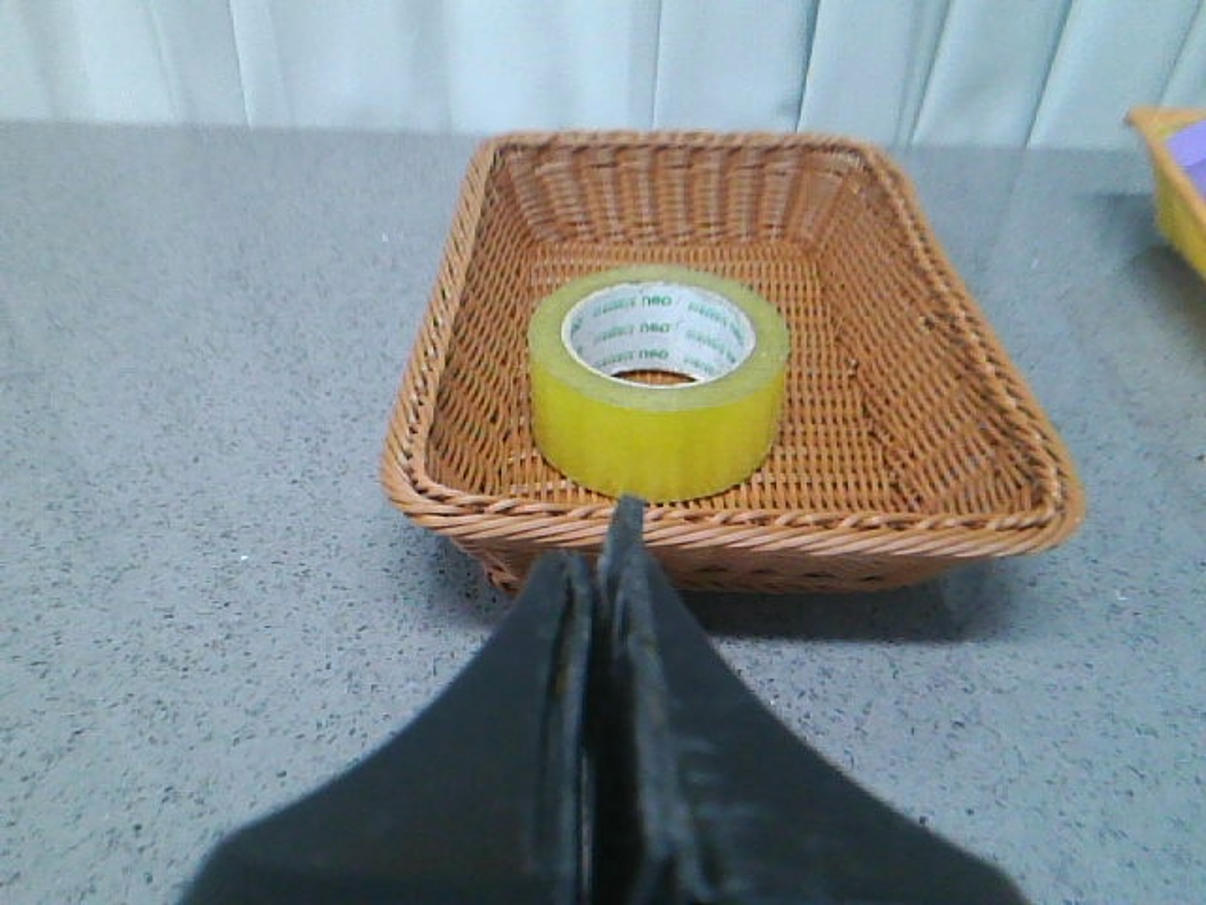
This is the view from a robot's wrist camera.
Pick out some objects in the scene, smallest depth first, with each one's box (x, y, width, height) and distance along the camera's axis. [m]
- brown wicker basket: [383, 132, 701, 460], 0.402 m
- yellow tape roll: [528, 266, 262, 236], 0.455 m

